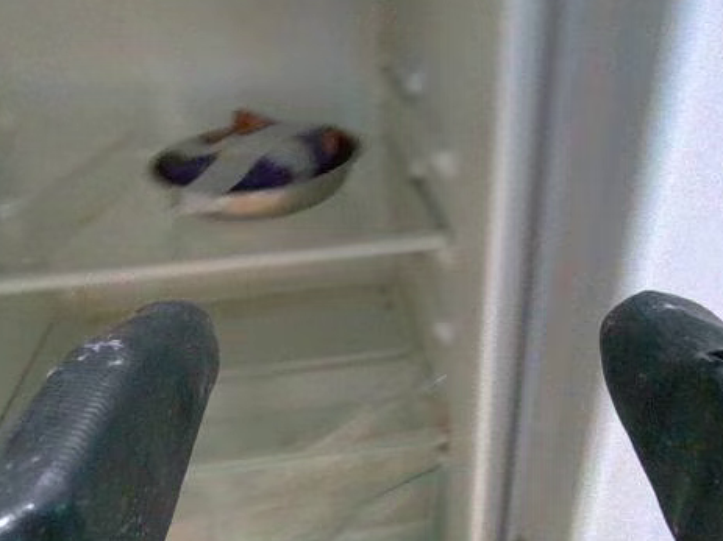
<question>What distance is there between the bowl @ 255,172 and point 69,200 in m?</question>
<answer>0.130 meters</answer>
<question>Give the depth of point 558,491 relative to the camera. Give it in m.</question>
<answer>0.351 meters</answer>
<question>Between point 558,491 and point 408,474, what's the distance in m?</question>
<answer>0.192 meters</answer>
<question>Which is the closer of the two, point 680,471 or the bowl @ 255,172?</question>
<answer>point 680,471</answer>
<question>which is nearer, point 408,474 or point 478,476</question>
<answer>point 478,476</answer>
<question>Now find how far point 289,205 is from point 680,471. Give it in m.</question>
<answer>0.395 meters</answer>
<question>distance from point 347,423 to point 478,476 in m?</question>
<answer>0.164 meters</answer>
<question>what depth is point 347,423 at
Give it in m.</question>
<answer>0.525 meters</answer>
